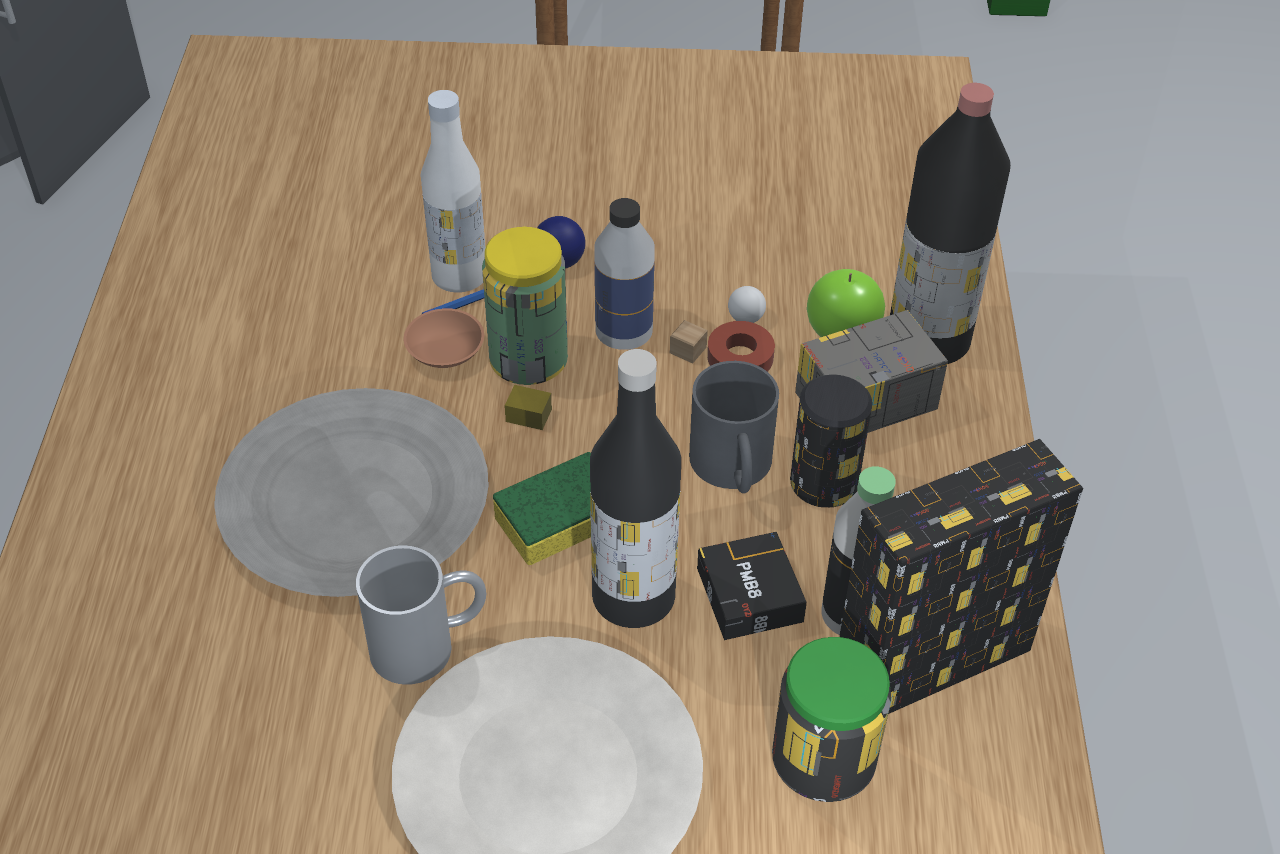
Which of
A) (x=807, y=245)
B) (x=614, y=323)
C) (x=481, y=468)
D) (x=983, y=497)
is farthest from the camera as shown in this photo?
(x=807, y=245)

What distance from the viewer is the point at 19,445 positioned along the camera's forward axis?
2.432 metres

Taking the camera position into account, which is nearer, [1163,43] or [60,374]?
[60,374]

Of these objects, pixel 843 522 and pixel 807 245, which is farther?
pixel 807 245

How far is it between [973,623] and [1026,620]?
0.229 ft

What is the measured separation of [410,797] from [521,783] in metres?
0.092

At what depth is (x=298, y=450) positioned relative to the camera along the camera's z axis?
1615mm

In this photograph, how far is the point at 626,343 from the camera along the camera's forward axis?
5.628ft

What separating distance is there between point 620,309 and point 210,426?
42.4 cm

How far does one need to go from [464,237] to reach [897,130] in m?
0.571

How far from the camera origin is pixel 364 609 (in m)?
1.384

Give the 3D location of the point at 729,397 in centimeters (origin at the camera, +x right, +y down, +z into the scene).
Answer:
(8.7, -2.9, 161.6)

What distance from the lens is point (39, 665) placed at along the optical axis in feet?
4.766

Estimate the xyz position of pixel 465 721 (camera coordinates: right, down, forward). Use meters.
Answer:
(-0.148, 0.250, 1.411)

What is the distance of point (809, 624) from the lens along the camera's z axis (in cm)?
149.2

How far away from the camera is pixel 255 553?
1519 millimetres

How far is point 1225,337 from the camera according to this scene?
261.3 cm
